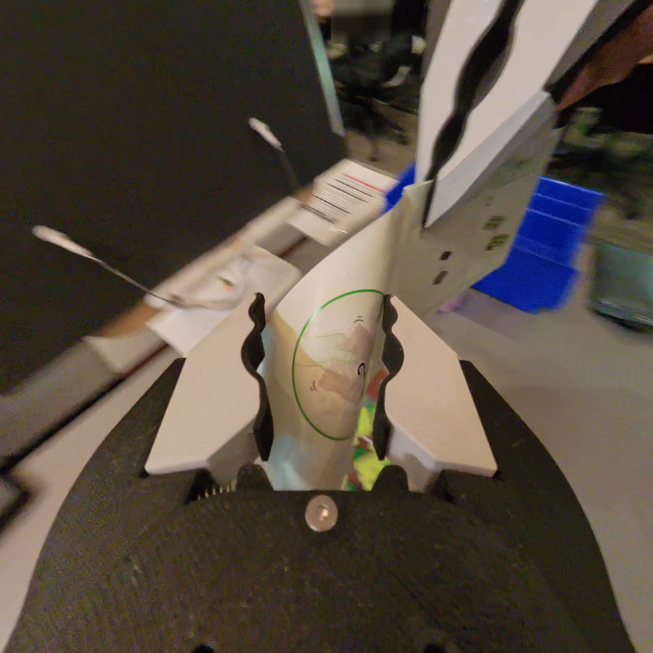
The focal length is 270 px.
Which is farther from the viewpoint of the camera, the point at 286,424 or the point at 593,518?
the point at 593,518

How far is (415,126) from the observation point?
2.408m

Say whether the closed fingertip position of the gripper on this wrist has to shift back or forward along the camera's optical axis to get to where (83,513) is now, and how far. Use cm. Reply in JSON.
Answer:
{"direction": "back", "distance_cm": 9.9}

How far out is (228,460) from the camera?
0.064 meters

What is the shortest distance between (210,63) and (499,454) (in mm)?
360

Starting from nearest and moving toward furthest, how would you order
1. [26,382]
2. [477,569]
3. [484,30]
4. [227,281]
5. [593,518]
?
[477,569]
[484,30]
[26,382]
[593,518]
[227,281]

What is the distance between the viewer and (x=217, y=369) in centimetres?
8.8

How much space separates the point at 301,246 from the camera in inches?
20.28

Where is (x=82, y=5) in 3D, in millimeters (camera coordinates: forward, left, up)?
(189, 168, 222)

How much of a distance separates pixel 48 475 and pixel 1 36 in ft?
1.257

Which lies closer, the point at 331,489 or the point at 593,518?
the point at 331,489

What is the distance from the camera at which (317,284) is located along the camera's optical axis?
121mm

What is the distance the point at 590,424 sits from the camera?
332mm

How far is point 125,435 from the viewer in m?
0.068

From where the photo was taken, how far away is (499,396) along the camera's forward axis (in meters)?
0.079

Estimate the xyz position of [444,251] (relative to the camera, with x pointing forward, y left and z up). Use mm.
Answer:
(174, -75, 48)

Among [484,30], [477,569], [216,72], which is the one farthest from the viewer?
[216,72]

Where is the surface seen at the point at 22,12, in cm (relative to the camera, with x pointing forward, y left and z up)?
(17.3, 19.3, 19.9)

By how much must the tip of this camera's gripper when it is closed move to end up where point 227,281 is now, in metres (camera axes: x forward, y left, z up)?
(0.288, 0.159, 0.059)

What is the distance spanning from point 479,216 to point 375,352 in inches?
4.18

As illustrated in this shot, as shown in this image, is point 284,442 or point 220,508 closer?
point 220,508

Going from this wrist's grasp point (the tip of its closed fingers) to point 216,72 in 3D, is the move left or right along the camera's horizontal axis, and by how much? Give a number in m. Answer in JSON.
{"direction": "left", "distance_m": 0.103}

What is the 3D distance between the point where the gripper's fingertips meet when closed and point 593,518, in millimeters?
365

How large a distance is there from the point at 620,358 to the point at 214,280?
609 millimetres

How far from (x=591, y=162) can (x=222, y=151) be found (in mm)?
2538

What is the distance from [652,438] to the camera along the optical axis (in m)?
0.322

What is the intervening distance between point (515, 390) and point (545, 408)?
0.121ft
